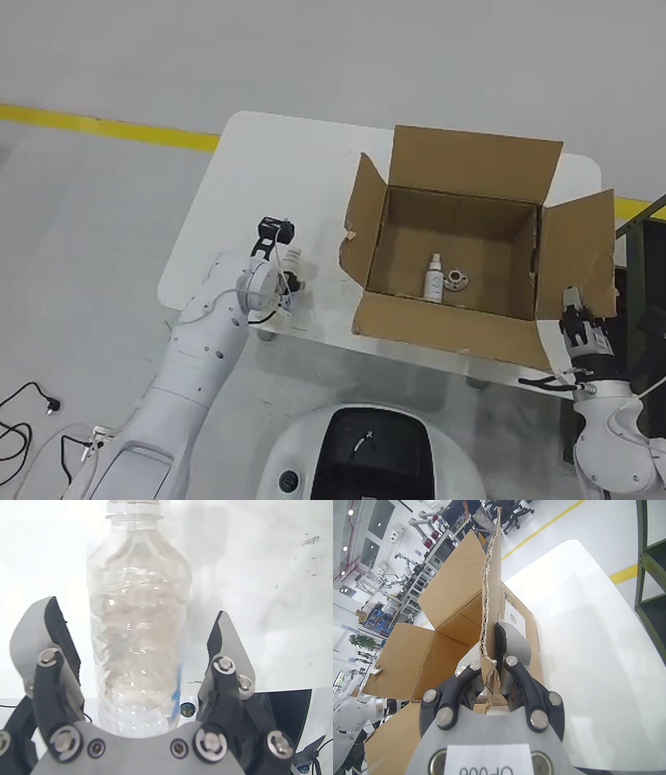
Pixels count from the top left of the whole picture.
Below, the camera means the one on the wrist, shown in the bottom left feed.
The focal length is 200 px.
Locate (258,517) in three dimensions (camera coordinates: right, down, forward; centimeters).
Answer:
(6.6, -8.4, 13.5)

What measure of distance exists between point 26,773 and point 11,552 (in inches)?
5.95

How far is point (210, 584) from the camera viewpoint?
15.8 centimetres

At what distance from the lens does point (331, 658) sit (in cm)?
20.9

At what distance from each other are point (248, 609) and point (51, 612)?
5.99 inches

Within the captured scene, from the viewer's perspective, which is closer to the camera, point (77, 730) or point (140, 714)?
point (77, 730)

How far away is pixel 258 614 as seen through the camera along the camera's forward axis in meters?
0.176

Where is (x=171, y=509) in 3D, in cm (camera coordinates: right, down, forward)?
(0.4, -8.9, 12.7)

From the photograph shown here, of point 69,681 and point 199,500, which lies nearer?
point 69,681

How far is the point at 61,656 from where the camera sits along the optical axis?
83 millimetres

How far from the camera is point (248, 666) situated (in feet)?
0.329

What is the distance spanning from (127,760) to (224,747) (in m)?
0.030

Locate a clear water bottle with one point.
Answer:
(140, 577)

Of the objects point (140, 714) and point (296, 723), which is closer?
point (140, 714)

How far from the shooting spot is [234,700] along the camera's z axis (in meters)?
0.083

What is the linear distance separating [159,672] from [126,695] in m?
0.024

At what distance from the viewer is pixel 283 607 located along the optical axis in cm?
17.4

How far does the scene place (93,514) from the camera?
12.3 centimetres
